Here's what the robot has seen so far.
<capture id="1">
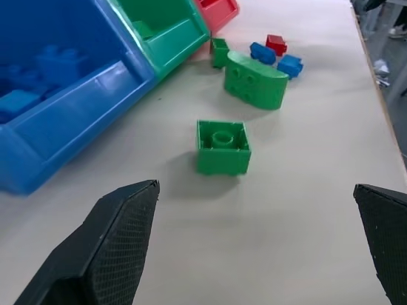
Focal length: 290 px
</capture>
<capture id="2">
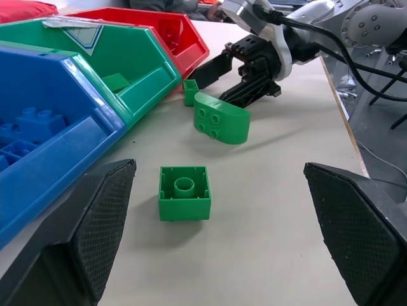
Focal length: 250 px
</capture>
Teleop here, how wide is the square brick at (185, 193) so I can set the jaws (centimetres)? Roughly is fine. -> about 3 cm
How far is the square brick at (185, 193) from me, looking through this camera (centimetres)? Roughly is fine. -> about 15 cm
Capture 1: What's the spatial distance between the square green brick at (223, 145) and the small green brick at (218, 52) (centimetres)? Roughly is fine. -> about 15 cm
